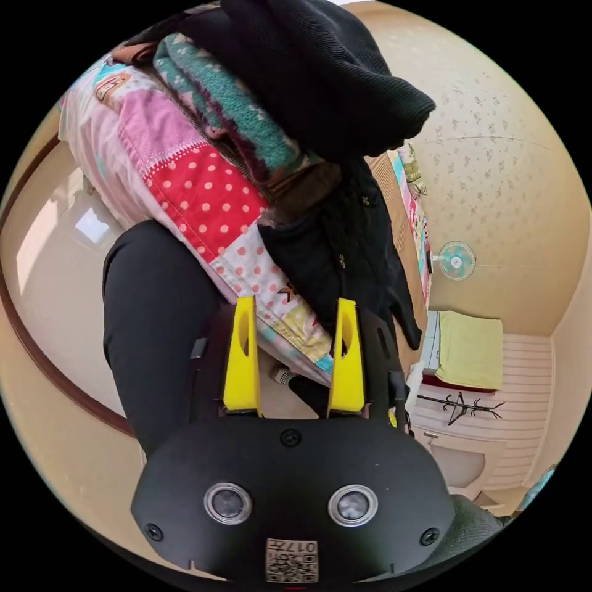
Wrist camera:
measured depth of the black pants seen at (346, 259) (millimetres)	287
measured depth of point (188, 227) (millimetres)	157
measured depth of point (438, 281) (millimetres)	1945
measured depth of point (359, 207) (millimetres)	325
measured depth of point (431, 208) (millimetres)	1319
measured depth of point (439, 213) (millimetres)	1301
